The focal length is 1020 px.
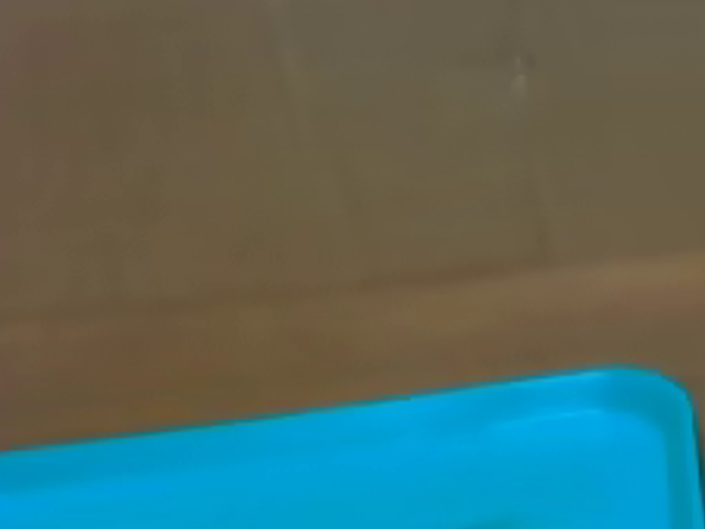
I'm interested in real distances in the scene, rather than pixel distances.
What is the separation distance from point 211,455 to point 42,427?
0.15 metres

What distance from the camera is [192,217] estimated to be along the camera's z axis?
73.1 centimetres

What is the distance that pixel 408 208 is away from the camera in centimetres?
66.7

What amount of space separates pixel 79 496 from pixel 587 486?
0.855 feet

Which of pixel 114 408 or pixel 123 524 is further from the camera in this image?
pixel 114 408

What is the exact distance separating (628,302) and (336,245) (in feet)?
0.71

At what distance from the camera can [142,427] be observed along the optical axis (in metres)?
0.59

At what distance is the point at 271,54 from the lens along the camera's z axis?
0.66 meters

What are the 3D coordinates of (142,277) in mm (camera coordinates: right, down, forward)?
(-140, 10, 767)

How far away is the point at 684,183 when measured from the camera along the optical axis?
1.932 ft

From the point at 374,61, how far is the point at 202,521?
0.972 feet

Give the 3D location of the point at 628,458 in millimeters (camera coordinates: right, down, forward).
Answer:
(116, 82, 416)

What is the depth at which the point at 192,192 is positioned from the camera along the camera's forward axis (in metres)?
0.72

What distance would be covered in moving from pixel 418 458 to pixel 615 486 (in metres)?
0.10

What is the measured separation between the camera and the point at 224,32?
2.189ft

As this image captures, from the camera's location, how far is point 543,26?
0.59 meters

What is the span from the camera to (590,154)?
1.987 feet

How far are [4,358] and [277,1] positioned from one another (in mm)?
307

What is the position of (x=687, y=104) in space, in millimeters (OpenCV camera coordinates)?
(194, -94, 570)
